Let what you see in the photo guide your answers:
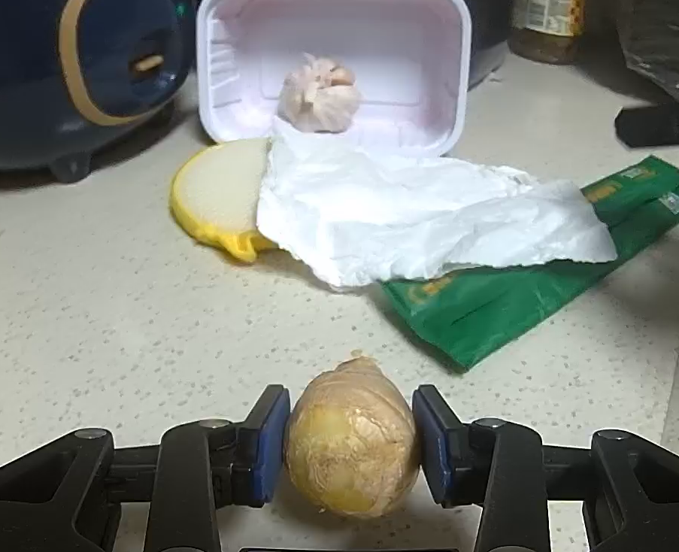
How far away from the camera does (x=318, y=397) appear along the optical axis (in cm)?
13.1

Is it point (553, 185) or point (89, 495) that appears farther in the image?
point (553, 185)

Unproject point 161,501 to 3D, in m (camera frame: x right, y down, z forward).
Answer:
(-0.026, 0.033, 0.075)

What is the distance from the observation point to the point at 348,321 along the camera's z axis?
0.805 ft

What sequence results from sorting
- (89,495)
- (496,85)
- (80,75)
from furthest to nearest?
(496,85) > (80,75) > (89,495)

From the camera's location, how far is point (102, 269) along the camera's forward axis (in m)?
0.275

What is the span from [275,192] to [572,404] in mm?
165

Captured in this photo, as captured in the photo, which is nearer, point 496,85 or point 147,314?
point 147,314

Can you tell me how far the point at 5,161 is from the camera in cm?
31.7

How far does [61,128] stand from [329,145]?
0.552 ft

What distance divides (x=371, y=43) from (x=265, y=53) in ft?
0.251

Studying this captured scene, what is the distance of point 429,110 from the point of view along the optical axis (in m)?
0.380

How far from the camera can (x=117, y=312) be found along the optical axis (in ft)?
0.819

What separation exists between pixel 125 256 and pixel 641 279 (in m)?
0.272

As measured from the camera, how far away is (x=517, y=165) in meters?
0.358

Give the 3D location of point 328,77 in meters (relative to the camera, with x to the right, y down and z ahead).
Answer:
(-0.008, -0.134, 0.366)

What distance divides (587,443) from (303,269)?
6.03 inches

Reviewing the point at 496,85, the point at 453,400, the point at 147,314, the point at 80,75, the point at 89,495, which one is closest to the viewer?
the point at 89,495

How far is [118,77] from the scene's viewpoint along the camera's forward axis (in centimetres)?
30.6

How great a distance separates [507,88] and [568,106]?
6.1cm

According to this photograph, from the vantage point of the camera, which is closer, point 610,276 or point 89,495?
point 89,495

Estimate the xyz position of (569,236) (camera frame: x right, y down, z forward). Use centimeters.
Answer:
(10.9, -1.8, 25.2)

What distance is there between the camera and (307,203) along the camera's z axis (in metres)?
0.276
